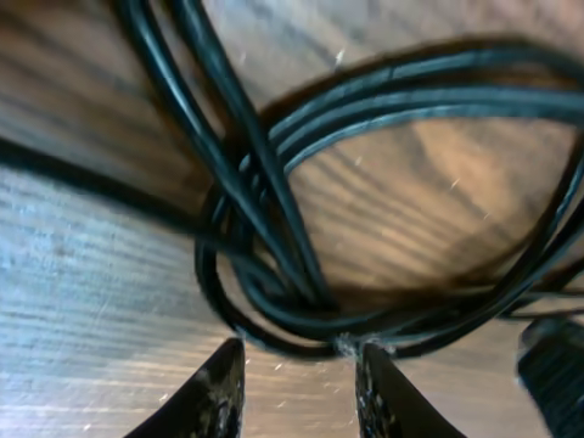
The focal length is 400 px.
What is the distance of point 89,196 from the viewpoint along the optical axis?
0.261 feet

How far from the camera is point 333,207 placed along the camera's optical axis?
0.103m

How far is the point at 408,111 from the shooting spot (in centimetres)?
8.7

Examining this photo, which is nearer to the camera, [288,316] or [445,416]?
[288,316]

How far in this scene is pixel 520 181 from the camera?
12.1 cm

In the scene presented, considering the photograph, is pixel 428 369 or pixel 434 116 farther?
pixel 428 369

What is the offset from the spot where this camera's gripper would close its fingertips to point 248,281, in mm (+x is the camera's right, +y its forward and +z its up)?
(-14, 8, 18)

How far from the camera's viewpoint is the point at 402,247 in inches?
4.79

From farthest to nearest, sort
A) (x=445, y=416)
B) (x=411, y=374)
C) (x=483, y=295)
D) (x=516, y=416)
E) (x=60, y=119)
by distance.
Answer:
1. (x=516, y=416)
2. (x=445, y=416)
3. (x=411, y=374)
4. (x=483, y=295)
5. (x=60, y=119)

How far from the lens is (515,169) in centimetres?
11.7

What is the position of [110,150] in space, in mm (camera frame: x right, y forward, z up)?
(-34, 76, 13)

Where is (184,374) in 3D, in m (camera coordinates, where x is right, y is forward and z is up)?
(-0.034, 0.125, -0.049)

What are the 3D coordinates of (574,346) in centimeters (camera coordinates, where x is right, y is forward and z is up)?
(7.5, 10.2, -3.4)

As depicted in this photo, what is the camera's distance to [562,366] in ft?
0.335

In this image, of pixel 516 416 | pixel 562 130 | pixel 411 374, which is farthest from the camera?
pixel 516 416

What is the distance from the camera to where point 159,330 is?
0.110m

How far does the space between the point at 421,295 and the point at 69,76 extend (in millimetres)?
125

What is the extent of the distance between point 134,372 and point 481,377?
7.34 inches

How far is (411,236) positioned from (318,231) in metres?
0.033

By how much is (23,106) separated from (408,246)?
0.334 feet

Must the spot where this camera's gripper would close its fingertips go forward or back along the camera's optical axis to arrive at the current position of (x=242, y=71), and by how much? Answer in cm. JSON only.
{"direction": "back", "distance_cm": 2.1}

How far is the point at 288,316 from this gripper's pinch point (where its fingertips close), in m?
0.020

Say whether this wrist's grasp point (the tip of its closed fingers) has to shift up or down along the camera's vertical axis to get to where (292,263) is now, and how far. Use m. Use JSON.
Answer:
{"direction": "up", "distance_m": 0.023}

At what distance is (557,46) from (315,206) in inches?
2.80

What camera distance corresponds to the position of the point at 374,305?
0.447 feet

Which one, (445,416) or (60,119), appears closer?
(60,119)

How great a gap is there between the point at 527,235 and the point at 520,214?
1.5 cm
